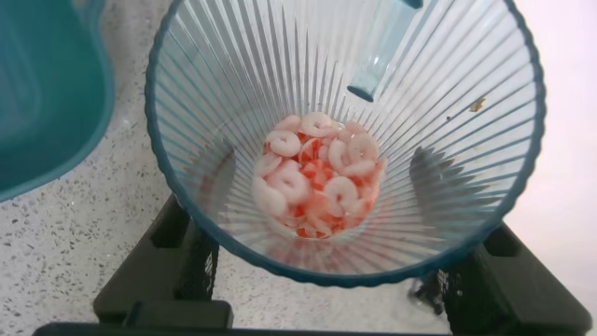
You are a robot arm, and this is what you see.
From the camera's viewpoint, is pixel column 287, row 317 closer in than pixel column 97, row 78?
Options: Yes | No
No
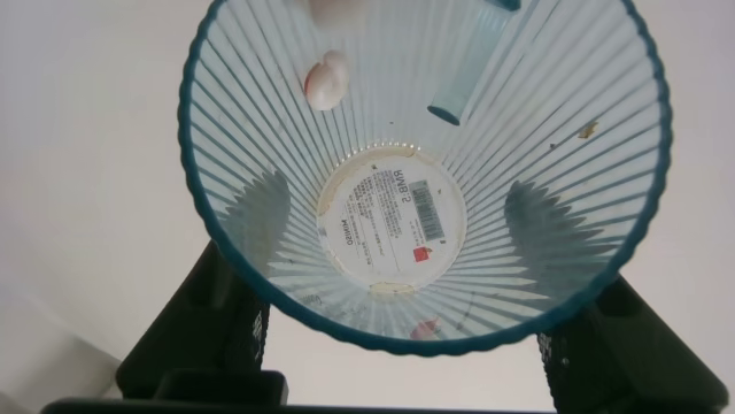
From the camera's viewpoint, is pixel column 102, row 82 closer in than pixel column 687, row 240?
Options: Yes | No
No
